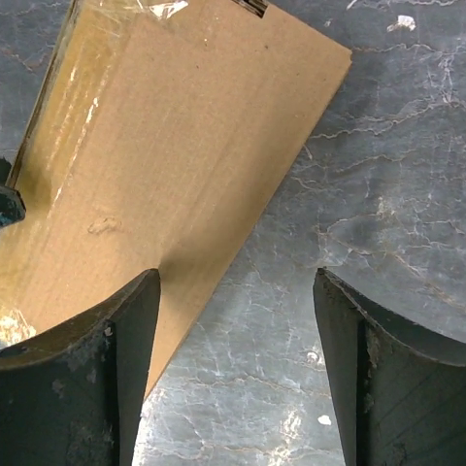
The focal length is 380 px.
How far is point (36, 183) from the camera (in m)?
0.15
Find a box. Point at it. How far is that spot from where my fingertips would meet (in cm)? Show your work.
Where the fingertips would meet: at (236, 280), depth ≈ 14.9 cm
Box: at (178, 111), depth ≈ 13.4 cm
Ahead = object depth - fingertip depth = 13.4 - 14.9 = -1.5 cm
Right of the fingertips ≈ -2.0 cm
Down from the fingertips ≈ -6.2 cm
Straight-line distance = √(ahead² + right² + down²) = √((-1.5)² + (-2.0)² + (-6.2)²) = 6.7 cm
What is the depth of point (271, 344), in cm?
20.8
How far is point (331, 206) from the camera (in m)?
0.18
